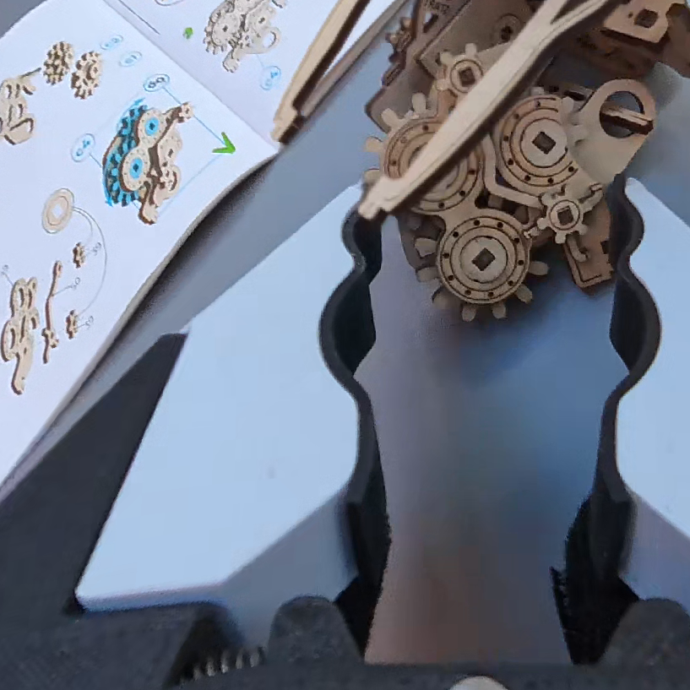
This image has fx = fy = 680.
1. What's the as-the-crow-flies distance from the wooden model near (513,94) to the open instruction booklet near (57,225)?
18.0 cm
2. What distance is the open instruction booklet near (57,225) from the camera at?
24.1 cm
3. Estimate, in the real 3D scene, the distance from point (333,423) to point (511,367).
7.8 cm
